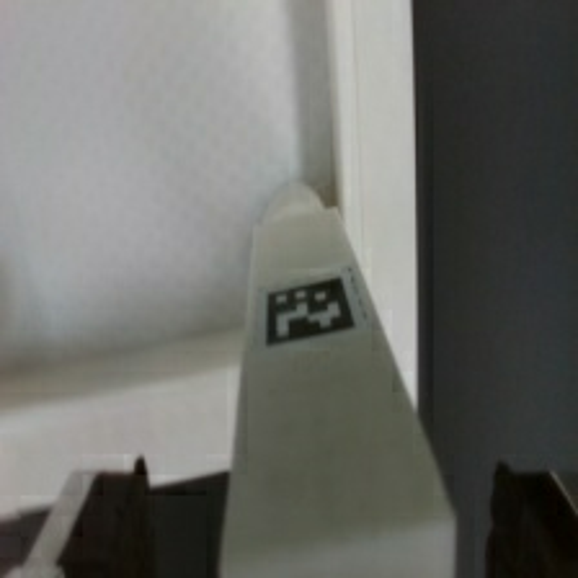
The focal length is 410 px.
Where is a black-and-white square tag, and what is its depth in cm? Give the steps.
Location: (321, 308)
Edge pixels: (267, 319), (348, 302)
Span in pixels = √((348 − 267)² + (319 − 302)²) = 83 px
Actual span ≈ 2.0 cm
Distance from the camera = focal length × actual span / span in pixels = 410 × 2.0 / 83 = 9.9 cm
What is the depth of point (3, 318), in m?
0.186
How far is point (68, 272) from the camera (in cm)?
18.4
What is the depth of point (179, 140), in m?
0.177
